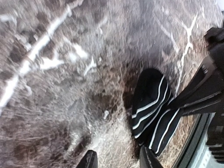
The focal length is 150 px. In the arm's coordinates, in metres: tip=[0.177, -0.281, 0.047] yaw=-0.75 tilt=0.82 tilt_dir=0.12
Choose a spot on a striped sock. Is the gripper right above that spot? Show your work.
Striped sock: at (152, 105)
Where the gripper would land: (92, 141)
Gap right in the picture ≈ 0.070 m
Gap up in the picture ≈ 0.031 m
Picture right, in the arm's axes = (cos(yaw), sin(yaw)) = (cos(-0.75), sin(-0.75)) = (0.732, -0.682)
Picture up, in the arm's axes = (-sin(yaw), cos(yaw)) = (0.682, 0.732)
Move = gap right × picture right + gap up × picture up = 0.070 × (0.732, -0.682) + 0.031 × (0.682, 0.732) = (0.072, -0.025) m
Goal = tip + move = (0.177, -0.281) + (0.072, -0.025) = (0.249, -0.306) m
Distance to move = √(0.072² + (-0.025)²) = 0.076 m
Lined up (within 0.02 m)? 0.076 ≥ 0.02, so no
